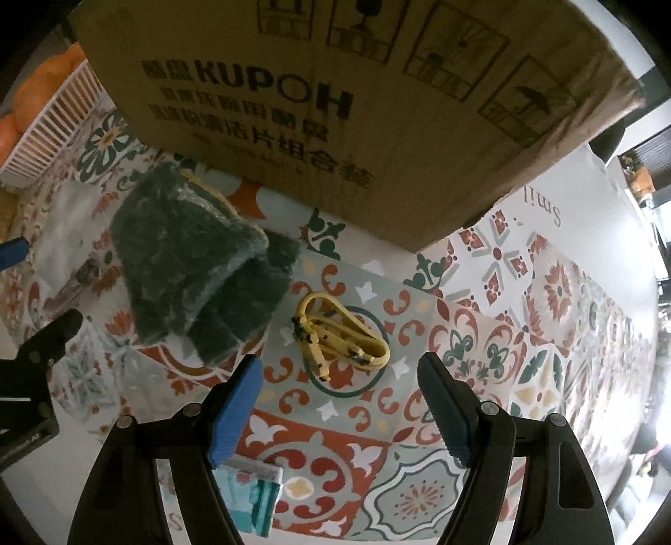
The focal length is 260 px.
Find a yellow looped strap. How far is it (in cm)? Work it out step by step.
Location: (339, 335)
Endpoints: (312, 368), (355, 318)
Span in pixels = sqrt((355 - 312)^2 + (368 - 318)^2) = 66 px
Physical span: about 3.6 cm
Distance from the camera = focal length * physical span / span in pixels = 260 * 3.6 / 66 = 14.2 cm
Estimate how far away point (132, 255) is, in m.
0.111
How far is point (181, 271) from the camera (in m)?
0.106
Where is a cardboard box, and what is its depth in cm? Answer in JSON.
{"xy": [335, 105], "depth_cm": 6.7}
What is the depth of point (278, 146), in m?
0.101
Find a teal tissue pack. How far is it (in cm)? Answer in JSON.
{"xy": [256, 494], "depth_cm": 10.5}
